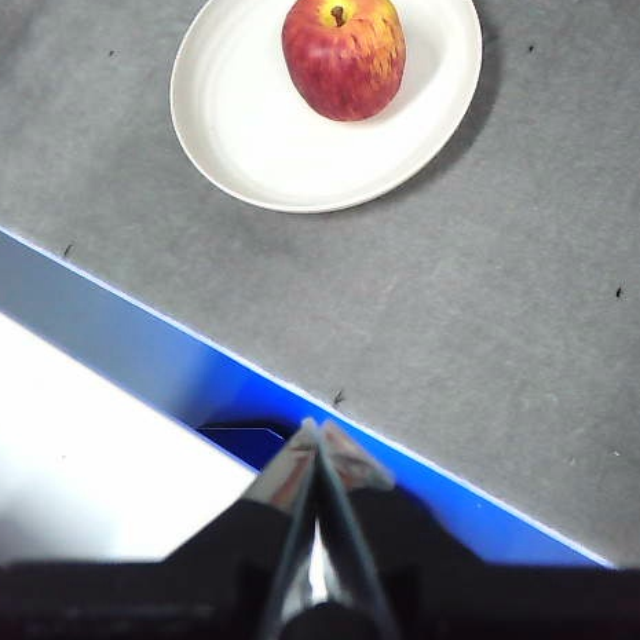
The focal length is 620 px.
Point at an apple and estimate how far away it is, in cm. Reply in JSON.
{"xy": [343, 41], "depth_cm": 33.6}
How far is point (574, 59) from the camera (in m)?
0.375
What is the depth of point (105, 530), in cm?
37.1
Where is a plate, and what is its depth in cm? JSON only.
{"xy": [248, 131], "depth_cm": 41.5}
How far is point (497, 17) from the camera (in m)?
0.396
